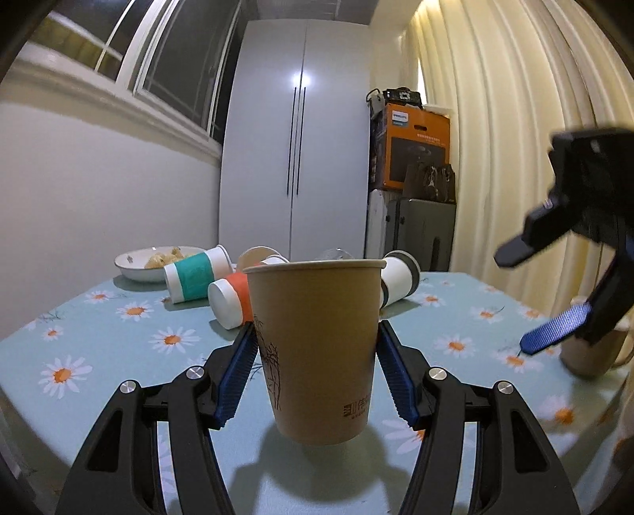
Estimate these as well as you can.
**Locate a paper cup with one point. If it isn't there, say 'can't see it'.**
315,349

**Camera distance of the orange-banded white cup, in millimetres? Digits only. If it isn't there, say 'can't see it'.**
235

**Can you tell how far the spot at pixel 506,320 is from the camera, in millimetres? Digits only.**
287

